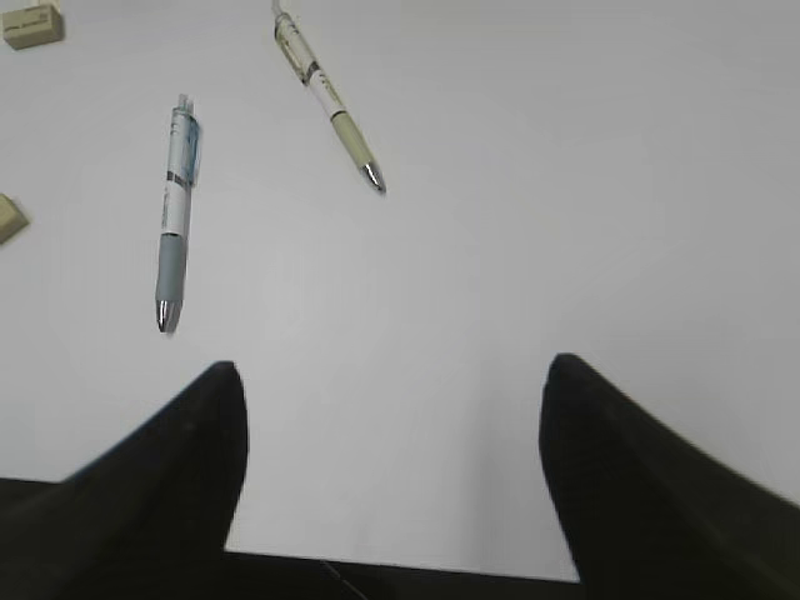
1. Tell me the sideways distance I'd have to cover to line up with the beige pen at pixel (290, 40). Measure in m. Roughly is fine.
0.06 to the left
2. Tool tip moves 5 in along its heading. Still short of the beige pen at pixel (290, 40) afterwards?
yep
